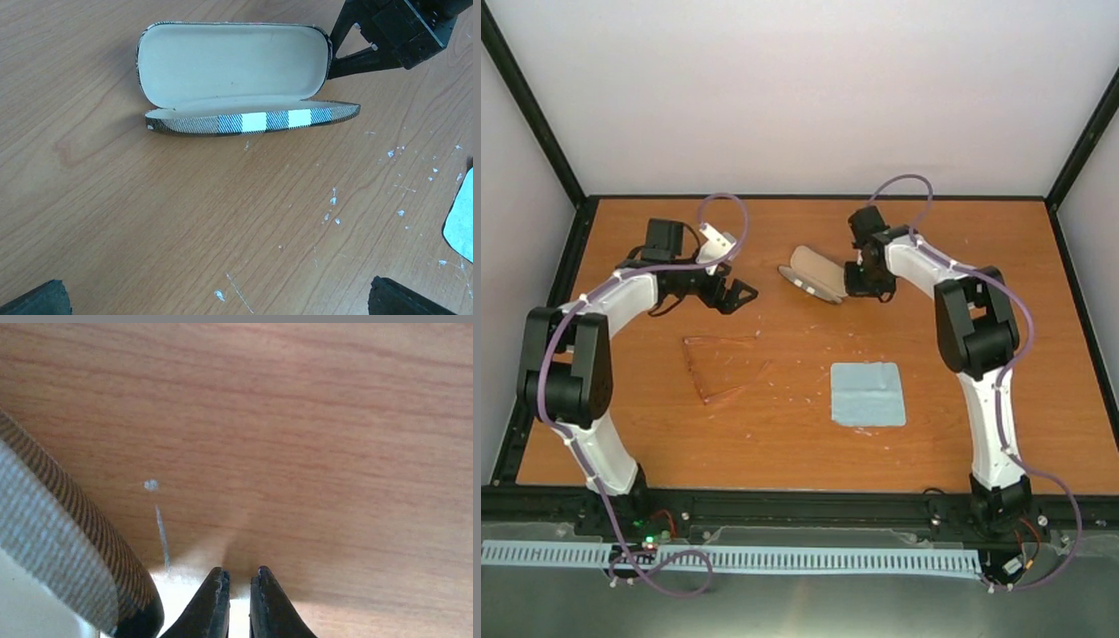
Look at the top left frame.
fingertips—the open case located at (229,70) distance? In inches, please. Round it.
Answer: 8 inches
